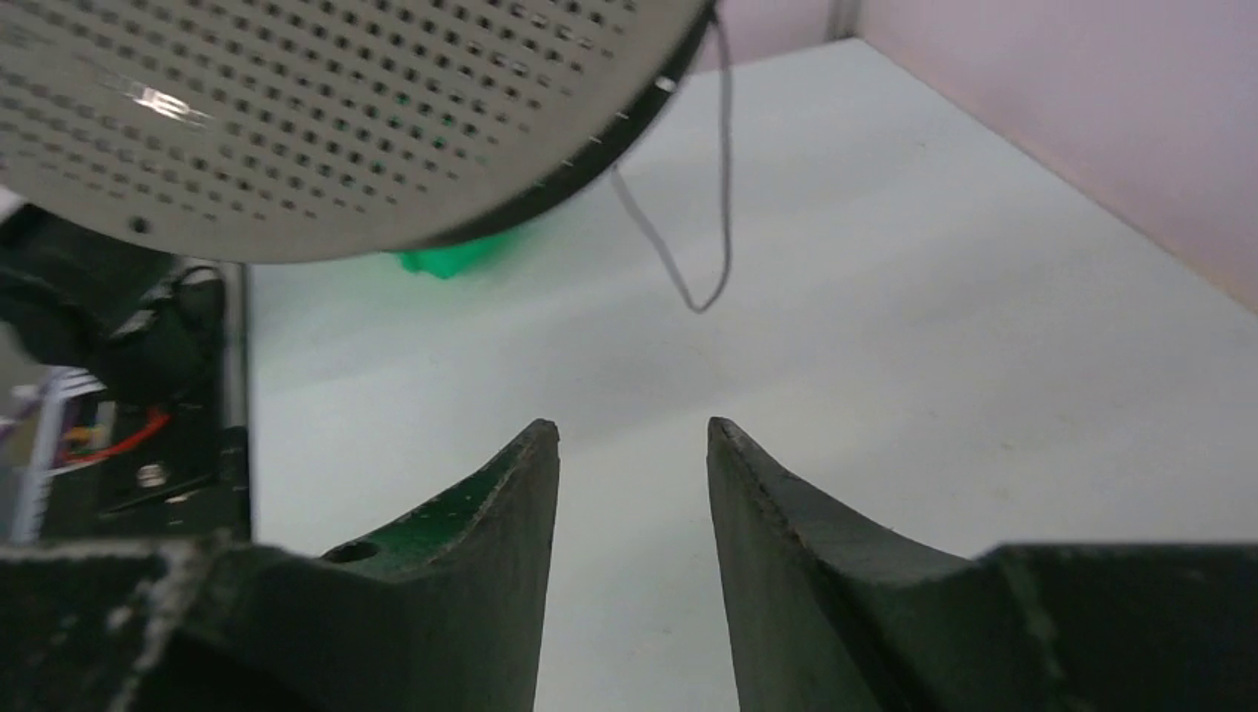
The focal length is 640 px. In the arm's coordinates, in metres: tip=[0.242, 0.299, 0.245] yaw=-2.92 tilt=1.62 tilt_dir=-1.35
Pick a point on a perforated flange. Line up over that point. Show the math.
Perforated flange: at (233, 129)
Spot straight below the gripper: (647, 700)
Error right in the picture ≈ -0.076 m
Error up in the picture ≈ 0.028 m
Picture right, in the arm's axes = (cos(yaw), sin(yaw)) = (cos(-2.92), sin(-2.92)) = (-0.976, -0.220)
Picture up, in the arm's axes = (-sin(yaw), cos(yaw)) = (0.220, -0.976)
Move = error right × picture right + error up × picture up = -0.076 × (-0.976, -0.220) + 0.028 × (0.220, -0.976) = (0.080, -0.011) m
Goal = tip + move = (0.242, 0.299) + (0.080, -0.011) = (0.322, 0.288) m
Length of the move = √(0.080² + (-0.011)²) = 0.081 m
Lined up to begin with (within 0.02 m)? 0.081 ≥ 0.02, so no
